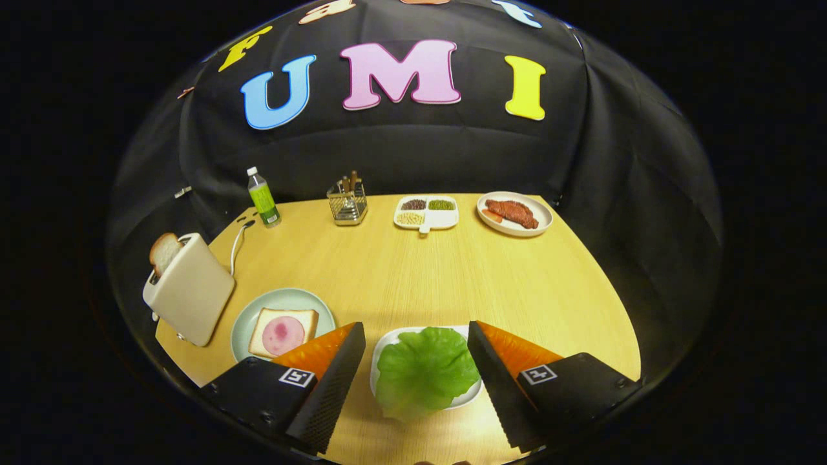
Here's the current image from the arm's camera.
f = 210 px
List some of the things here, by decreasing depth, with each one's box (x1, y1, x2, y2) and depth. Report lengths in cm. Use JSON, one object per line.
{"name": "metal wire basket", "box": [326, 181, 368, 225], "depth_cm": 50.7}
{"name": "white bowl", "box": [477, 191, 553, 237], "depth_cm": 49.8}
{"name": "white divided tray", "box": [393, 196, 459, 234], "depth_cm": 49.6}
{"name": "cooked meat", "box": [485, 200, 538, 229], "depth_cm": 48.1}
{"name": "green plastic bottle", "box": [247, 167, 281, 228], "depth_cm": 46.7}
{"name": "white bowl", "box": [370, 325, 483, 409], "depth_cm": 26.0}
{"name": "ham slice", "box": [262, 316, 305, 356], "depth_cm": 22.8}
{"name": "bread slice", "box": [248, 308, 319, 358], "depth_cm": 21.6}
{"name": "green lettuce leaf", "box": [376, 327, 480, 422], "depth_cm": 20.2}

